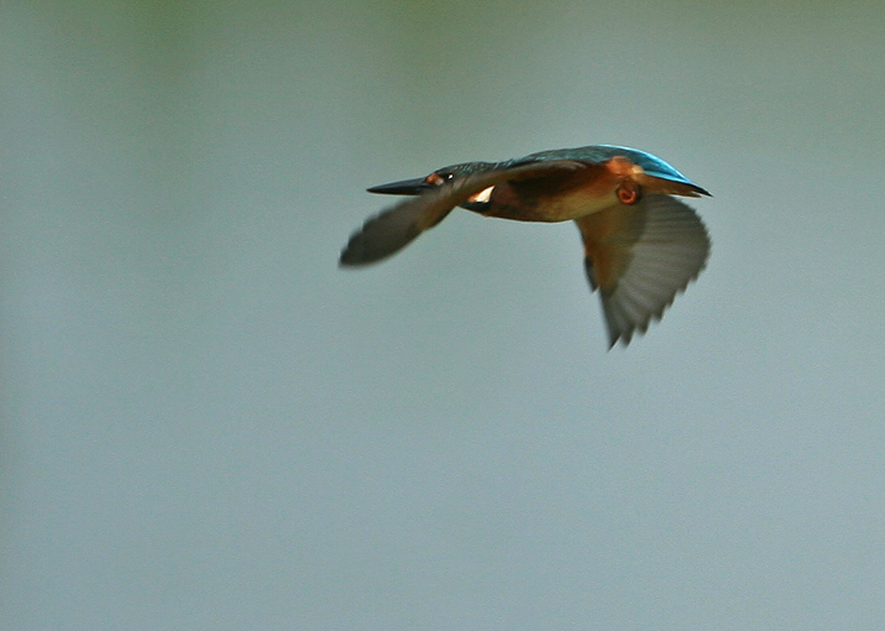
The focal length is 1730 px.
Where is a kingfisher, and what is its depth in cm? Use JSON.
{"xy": [580, 194], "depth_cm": 81.1}
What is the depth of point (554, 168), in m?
0.779
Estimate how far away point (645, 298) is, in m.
0.953
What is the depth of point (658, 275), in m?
0.944
